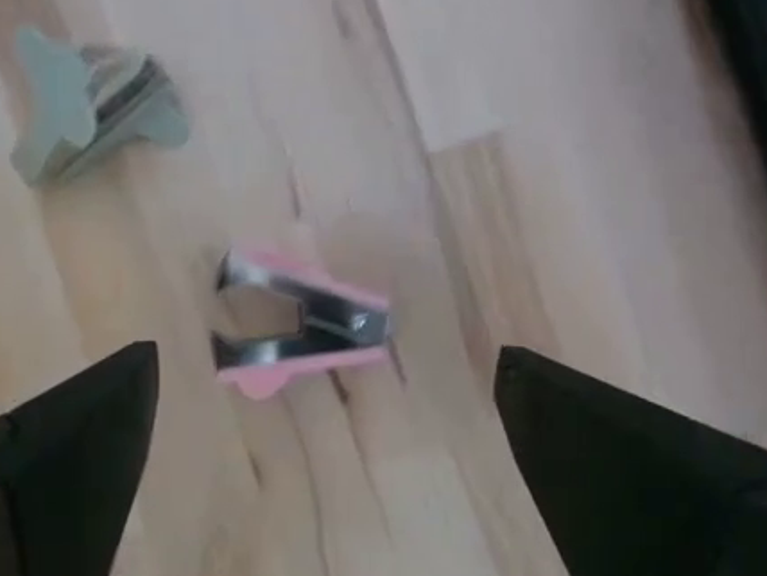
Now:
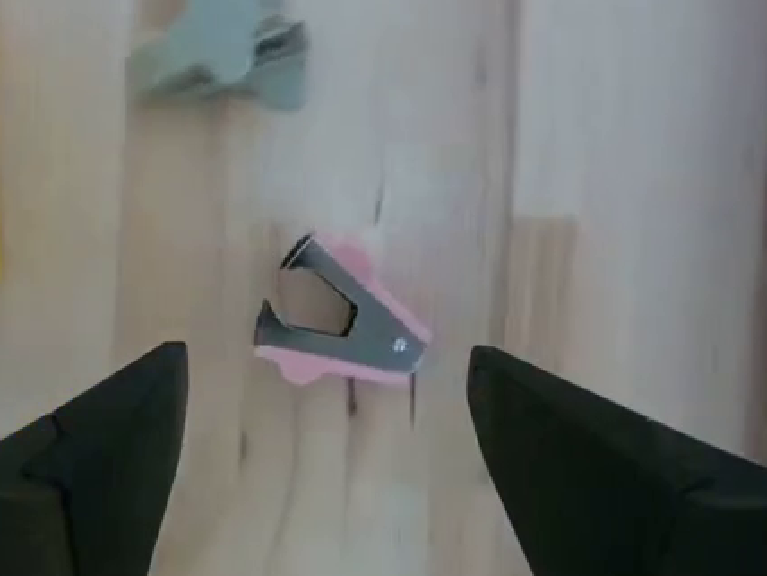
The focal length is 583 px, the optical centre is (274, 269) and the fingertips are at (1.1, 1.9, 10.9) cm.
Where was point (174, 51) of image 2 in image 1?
[39, 136]
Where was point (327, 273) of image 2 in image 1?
[259, 282]
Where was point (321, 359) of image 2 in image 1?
[283, 364]
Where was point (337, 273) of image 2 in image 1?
[270, 278]
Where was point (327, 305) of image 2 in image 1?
[277, 309]
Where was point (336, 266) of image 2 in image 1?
[266, 272]
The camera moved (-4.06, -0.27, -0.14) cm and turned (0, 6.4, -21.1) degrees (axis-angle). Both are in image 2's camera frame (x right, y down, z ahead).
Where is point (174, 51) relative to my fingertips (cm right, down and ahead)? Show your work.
In image 1: (39, 136)
Lens distortion: small
Corrected for the turn = (39, 136) rotated by (0, -6.4, 21.1) degrees = (29, 38)
Disparity in x = 29 - 174 = -145 px
Pixels from centre = 29 - 274 = -245 px
Depth = (focal length * move right - pixels from centre * move ahead) / disparity = (583 * (-4.06) - (-245) * (-0.14)) / (-145) = (-2366.98 - 34.3) / (-145) = -2401.28 / (-145) = 16.6 cm
Right of the camera = (x - centre x) * depth / focal length = (174 - 274) * 16.6 / 583 = -2.8 cm
Down from the camera = (y - centre y) * depth / focal length = (51 - 269) * 16.6 / 583 = -6.2 cm
Offset = (right, down, depth) - fingertips = (-2.8, -6.2, 16.6) - (1.1, 1.9, 10.9) = (-3.9, -8.1, 5.7) cm
Between the fingers? no
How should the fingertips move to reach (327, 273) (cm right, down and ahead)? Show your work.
In image 1: (259, 282)
Lens distortion: small
Corrected for the turn = (259, 282) rotated by (0, -6.4, 21.1) degrees = (191, 264)
Disparity in x = 191 - 327 = -136 px
Pixels from centre = 191 - 274 = -83 px
Depth = (focal length * move right - pixels from centre * move ahead) / disparity = (583 * (-4.06) - (-83) * (-0.14)) / (-136) = (-2366.98 - 11.62) / (-136) = -2378.6 / (-136) = 17.5 cm
Right of the camera = (x - centre x) * depth / focal length = (327 - 274) * 17.5 / 583 = 1.6 cm
Down from the camera = (y - centre y) * depth / focal length = (273 - 269) * 17.5 / 583 = 0.1 cm
Offset = (right, down, depth) - fingertips = (1.6, 0.1, 17.5) - (1.1, 1.9, 10.9) = (0.5, -1.8, 6.6) cm
Between the fingers? no
